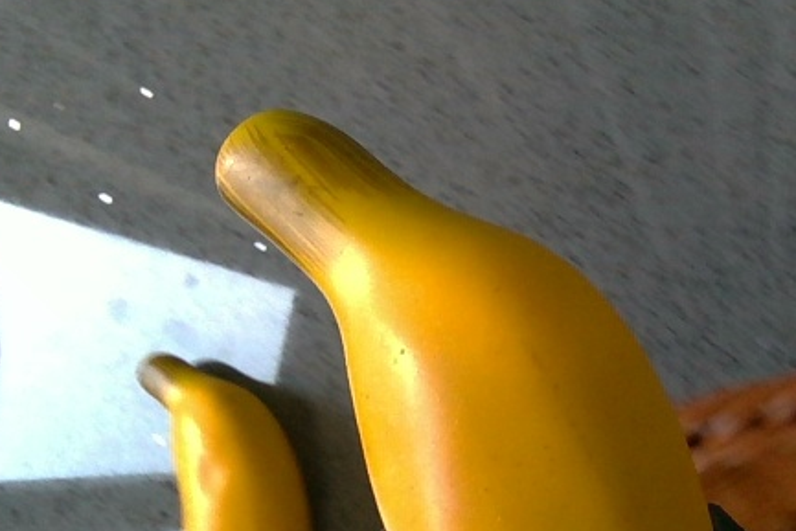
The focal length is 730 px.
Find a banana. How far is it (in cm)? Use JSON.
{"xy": [535, 485], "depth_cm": 7.4}
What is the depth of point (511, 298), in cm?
8.0
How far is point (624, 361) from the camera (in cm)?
8.2
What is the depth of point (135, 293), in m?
0.306
